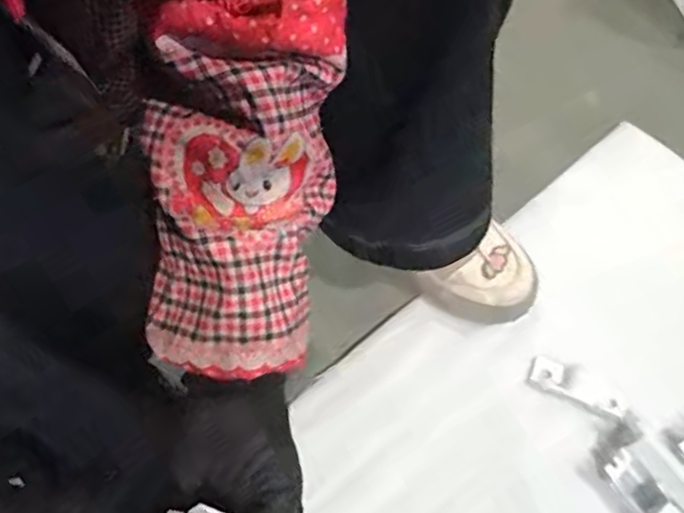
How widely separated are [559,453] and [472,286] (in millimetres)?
170

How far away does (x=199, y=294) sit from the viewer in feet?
1.039

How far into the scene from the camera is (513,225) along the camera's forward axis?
0.672m

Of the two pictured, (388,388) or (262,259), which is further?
(388,388)

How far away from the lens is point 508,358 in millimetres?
597

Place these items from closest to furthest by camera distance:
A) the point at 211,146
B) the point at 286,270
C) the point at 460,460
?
the point at 211,146, the point at 286,270, the point at 460,460

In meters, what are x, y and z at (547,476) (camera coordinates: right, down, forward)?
(0.184, 0.197, 0.562)

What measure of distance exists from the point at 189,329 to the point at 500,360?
37.1 centimetres

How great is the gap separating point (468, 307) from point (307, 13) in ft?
1.309

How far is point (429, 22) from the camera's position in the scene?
1.225 ft

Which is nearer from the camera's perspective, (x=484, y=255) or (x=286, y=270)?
(x=286, y=270)

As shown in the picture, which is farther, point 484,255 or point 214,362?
point 484,255

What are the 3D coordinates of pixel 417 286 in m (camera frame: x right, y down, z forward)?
(0.075, 0.029, 0.614)

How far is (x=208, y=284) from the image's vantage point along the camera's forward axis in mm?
313

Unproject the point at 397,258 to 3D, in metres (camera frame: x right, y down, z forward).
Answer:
(0.051, 0.001, 0.555)

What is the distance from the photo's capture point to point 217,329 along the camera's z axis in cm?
30.9

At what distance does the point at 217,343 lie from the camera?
1.020 feet

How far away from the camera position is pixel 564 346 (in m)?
0.642

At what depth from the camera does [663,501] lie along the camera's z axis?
1.707ft

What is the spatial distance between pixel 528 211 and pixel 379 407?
0.901 feet

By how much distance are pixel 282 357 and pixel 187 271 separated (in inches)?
2.72

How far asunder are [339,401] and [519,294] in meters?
0.201

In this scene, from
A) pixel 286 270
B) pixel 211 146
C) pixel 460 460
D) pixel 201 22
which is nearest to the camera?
pixel 201 22
